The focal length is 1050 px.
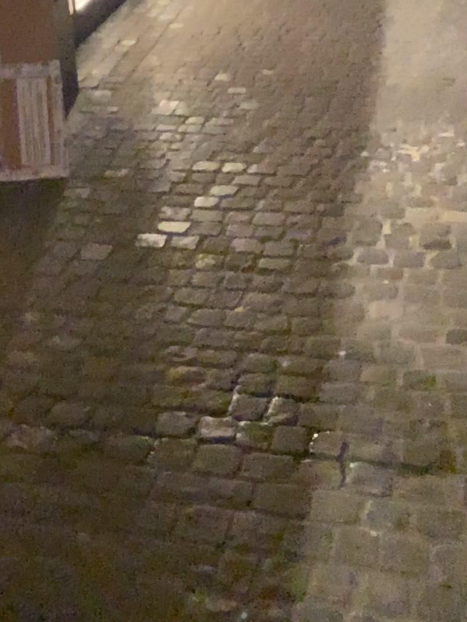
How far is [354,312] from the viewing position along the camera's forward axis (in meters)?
2.76

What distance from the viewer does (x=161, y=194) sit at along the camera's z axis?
3.49 meters

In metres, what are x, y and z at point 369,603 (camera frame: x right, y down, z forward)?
(0.23, 0.50, 1.86)

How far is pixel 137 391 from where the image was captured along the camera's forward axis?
246 centimetres

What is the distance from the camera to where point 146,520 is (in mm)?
2060

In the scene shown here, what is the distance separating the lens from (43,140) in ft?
11.9

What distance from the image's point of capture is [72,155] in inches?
151

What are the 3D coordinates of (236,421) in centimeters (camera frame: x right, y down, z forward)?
(0, 24, 235)

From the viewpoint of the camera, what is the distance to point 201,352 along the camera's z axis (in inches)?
103

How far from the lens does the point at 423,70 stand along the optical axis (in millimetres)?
4645

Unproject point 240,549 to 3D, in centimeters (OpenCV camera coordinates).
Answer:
(1, 44, 199)

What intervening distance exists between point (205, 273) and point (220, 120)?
4.33 feet

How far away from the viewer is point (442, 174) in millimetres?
3584
